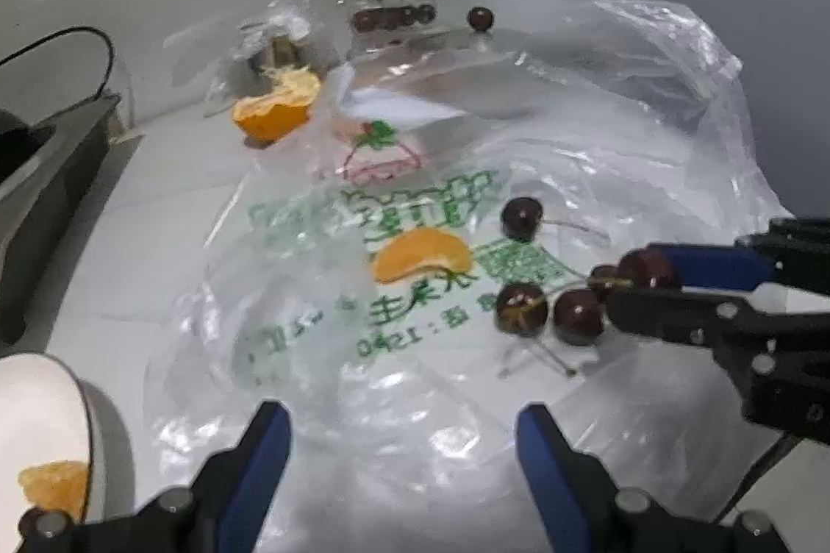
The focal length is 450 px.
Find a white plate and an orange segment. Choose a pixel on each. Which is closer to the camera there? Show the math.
White plate: pixel (20, 413), depth ≈ 19.5 cm
Orange segment: pixel (421, 251), depth ≈ 26.3 cm
Compare the depths: 19.5 < 26.3
Answer: white plate
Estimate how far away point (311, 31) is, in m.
0.484
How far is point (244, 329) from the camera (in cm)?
24.4
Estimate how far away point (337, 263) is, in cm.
27.3
